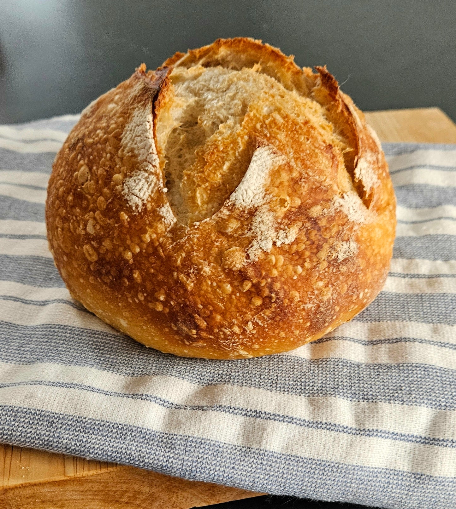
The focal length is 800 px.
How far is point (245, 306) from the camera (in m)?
0.450
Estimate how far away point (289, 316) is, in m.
0.456
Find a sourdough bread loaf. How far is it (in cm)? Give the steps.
Position in the image: (222, 203)
Opposite edges: (46, 208), (393, 201)
Apparent span = sqrt((393 - 46)**2 + (208 - 201)**2) = 347 px
Actual span ~ 20.0 cm
Distance from the camera = focal length * actual span / apparent span = 800 * 20.0 / 347 = 46.1 cm
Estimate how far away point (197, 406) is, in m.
0.463
